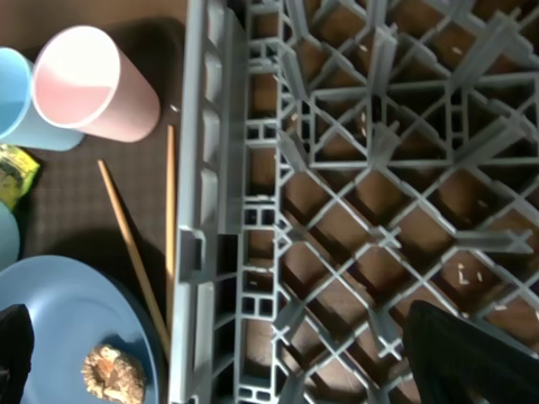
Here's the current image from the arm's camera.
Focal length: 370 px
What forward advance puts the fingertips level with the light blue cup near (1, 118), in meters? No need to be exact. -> 0.24 meters
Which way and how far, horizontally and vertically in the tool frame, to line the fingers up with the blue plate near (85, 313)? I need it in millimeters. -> Left by 123 millimeters, down by 162 millimeters
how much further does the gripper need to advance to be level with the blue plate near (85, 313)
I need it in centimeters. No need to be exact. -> 19 centimeters
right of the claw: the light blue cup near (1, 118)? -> No
